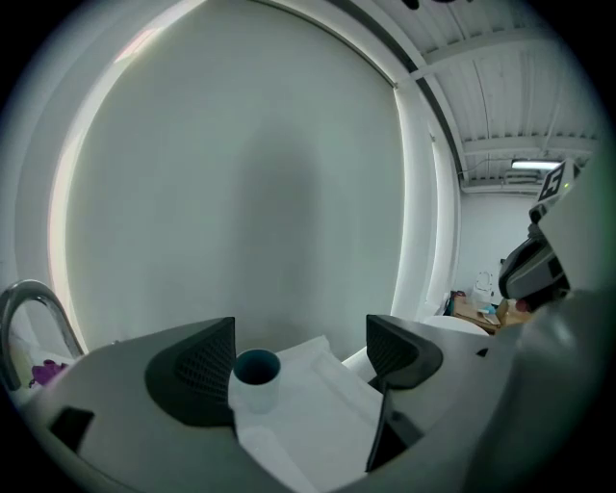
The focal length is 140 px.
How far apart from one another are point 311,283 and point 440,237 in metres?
1.770

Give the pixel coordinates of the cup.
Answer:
[255, 373]

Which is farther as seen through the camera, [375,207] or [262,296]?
[375,207]

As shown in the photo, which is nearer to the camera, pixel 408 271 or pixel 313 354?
pixel 313 354

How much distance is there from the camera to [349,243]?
58.5cm

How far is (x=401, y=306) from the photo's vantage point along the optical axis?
86.2 centimetres

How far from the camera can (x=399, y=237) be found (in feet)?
2.768

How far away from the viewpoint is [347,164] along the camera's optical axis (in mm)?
540

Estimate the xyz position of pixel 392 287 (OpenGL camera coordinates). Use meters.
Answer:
(0.558, -0.268, -0.859)

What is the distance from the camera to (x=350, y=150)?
54.3 centimetres

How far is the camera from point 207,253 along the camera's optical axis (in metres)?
0.328

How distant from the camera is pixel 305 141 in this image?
0.432 metres

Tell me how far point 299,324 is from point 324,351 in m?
0.165

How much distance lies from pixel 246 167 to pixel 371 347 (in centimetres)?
44.5

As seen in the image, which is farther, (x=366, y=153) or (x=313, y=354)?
(x=366, y=153)

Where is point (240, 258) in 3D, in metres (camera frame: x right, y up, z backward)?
(-0.182, -0.032, -0.374)

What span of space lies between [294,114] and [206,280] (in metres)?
0.592

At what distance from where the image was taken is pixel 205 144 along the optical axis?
28.7 centimetres
